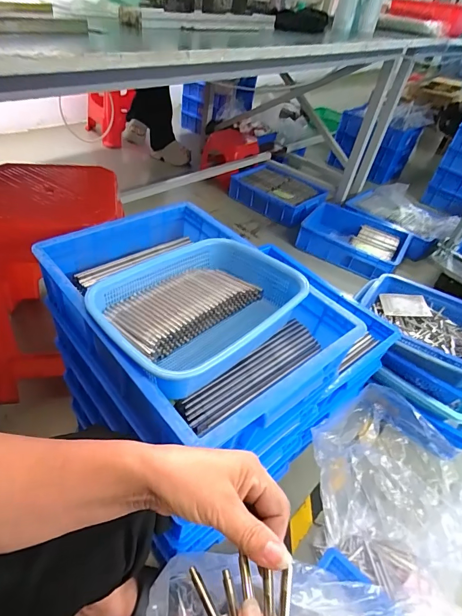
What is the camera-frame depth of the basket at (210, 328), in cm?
53.1
